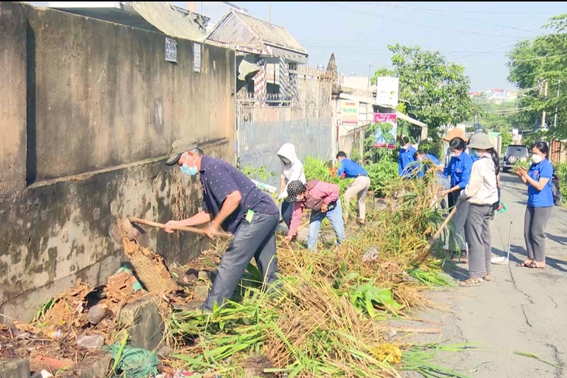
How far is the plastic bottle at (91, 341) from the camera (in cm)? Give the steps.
Endpoints: (76, 342), (104, 341)
True size ~ 20.9 cm
Size in the image = sqrt((104 - 76)**2 + (342 - 341)**2) = 28 px
Focal length ~ 590 px
Distance = focal length * true size / size in the image = 590 * 20.9 / 28 = 440.4 cm
